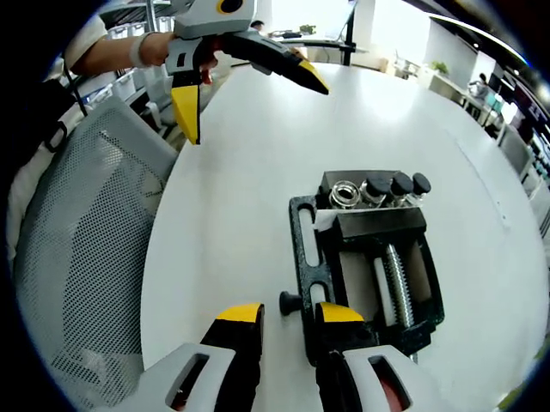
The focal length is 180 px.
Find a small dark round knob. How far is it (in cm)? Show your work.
Position in the image: (289, 302)
Edges: (279, 303), (302, 303)
Span in pixels = 302 − 279 = 23 px
Physical span ≈ 1.7 cm
Distance = focal length × physical span ÷ span in pixels = 180 × 1.7 ÷ 23 = 13.3 cm
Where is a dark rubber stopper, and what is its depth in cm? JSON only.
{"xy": [401, 184], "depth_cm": 11.4}
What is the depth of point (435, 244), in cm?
15.5
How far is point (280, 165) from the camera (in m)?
0.214
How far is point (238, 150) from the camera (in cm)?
23.1
